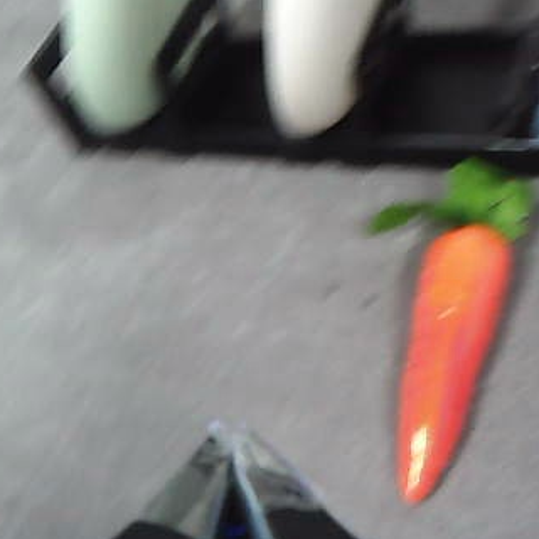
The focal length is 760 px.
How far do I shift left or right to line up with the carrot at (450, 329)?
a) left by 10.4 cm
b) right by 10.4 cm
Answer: b
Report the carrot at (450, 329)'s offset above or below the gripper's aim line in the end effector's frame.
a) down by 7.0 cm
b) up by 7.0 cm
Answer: a
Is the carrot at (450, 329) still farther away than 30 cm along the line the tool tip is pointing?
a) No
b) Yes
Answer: a
